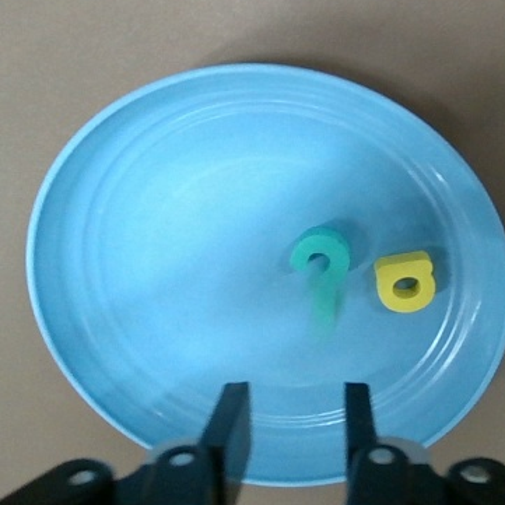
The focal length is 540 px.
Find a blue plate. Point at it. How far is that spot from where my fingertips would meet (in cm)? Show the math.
Where the fingertips would meet: pixel (294, 414), depth ≈ 16.4 cm
Blue plate: pixel (176, 203), depth ≈ 22.8 cm
Ahead = object depth − fingertip depth = 22.8 − 16.4 = 6.4 cm
Right of the fingertips ≈ -5.4 cm
Down from the fingertips ≈ -6.5 cm
Straight-line distance = √(ahead² + right² + down²) = √(6.4² + (-5.4)² + (-6.5)²) = 10.6 cm
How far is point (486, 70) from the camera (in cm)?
20.6
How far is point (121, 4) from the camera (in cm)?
20.3
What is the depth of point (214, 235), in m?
0.23
